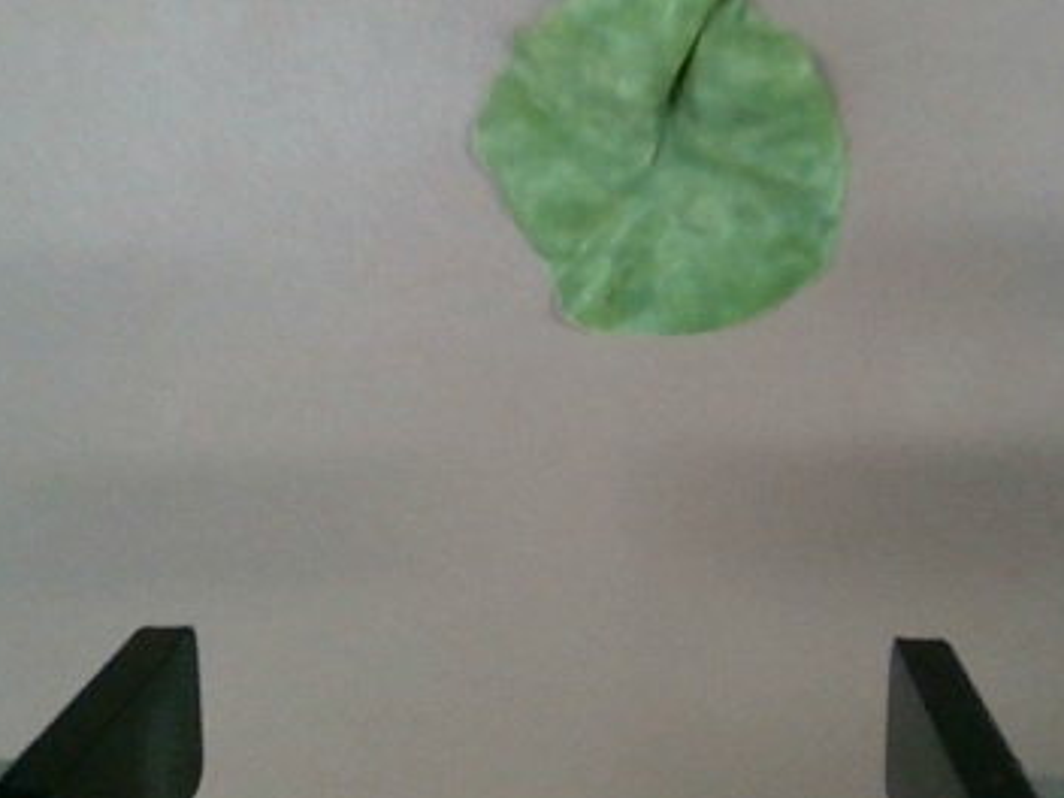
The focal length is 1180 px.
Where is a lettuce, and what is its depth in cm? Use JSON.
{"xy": [669, 134], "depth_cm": 35.0}
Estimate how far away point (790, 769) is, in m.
0.370
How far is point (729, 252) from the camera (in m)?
0.356
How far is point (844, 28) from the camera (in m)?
0.351
